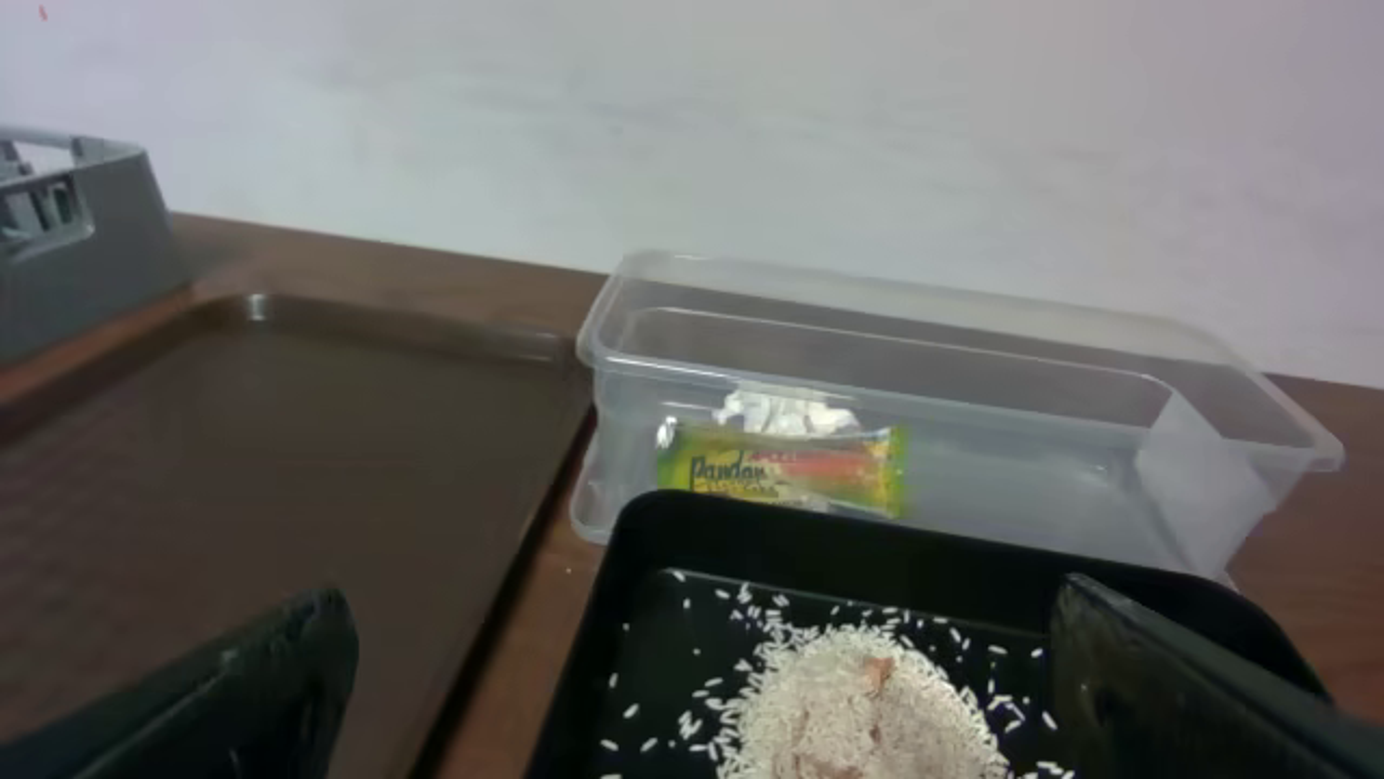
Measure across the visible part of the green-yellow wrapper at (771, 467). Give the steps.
Actual size ~ 12.8 cm
Endpoints: (657, 463), (901, 473)
Apparent size = sqrt((901 - 657)**2 + (473 - 463)**2) = 244 px
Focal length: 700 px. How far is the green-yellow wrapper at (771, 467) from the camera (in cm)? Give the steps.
Depth = focal length * actual size / apparent size = 700 * 12.8 / 244 = 36.7 cm
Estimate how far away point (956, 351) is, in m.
0.395
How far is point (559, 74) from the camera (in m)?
0.548
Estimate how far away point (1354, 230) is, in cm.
50.1
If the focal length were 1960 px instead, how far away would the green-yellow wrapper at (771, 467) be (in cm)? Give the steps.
Depth = focal length * actual size / apparent size = 1960 * 12.8 / 244 = 102.8 cm
